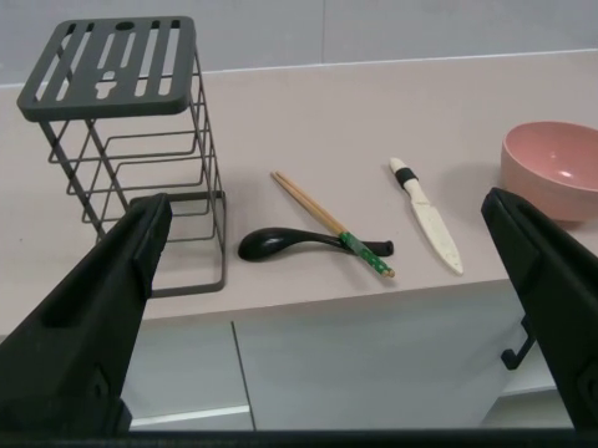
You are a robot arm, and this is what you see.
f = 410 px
> What's the depth of the spot at 270,260 in this frame? (in m) Roughly is fine.
From the look of it, the spot at 270,260 is 0.43m from the camera.
> The spot at 577,172 is less than 0.8m from camera, true? True or false?
true
> Could you estimate how far the spot at 467,30 is from the camera? (in m) Roughly is fine.
From the viewpoint of this photo, the spot at 467,30 is 0.84m away.
> Need depth of the spot at 360,305 from the camera. (in m) Roughly is fine.
The range from the camera to the spot at 360,305 is 0.40m.
> From where the camera is, is the spot at 522,97 the more distant one compared to the spot at 46,316? True or false?
true
> Is the spot at 101,42 less than 0.5m away from where the picture was taken? True or false?
true
